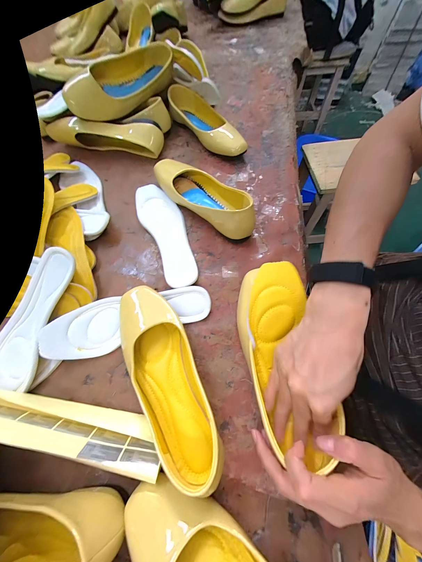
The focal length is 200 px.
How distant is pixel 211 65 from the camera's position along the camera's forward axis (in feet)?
2.17

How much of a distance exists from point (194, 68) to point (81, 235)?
15.12 inches

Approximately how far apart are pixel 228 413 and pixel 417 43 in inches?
102.68

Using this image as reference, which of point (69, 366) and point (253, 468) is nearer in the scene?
point (253, 468)

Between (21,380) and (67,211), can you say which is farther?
(67,211)

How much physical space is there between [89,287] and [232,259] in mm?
236

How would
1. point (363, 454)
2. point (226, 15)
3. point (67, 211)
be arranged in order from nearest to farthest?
1. point (363, 454)
2. point (67, 211)
3. point (226, 15)

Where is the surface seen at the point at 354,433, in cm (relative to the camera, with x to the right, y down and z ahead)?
(21.4, 22.8, 30.3)

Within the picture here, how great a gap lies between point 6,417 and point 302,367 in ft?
1.08

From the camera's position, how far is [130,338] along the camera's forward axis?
0.27 meters

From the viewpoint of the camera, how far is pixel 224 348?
291mm

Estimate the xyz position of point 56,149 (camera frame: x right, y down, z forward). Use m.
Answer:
(-0.385, -0.328, 0.505)

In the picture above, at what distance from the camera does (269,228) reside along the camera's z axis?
37.1 cm

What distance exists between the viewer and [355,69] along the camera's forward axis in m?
1.49

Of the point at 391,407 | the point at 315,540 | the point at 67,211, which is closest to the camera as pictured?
the point at 315,540

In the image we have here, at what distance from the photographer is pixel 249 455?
241mm

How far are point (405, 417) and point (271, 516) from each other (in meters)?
0.21

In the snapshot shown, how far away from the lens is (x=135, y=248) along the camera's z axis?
37.0 cm

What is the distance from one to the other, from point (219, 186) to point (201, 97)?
275mm

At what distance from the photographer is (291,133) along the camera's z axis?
47.9 centimetres

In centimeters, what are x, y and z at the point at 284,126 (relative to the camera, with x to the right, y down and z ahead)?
(17.9, -37.6, 49.5)

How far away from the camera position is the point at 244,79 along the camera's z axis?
0.60 m
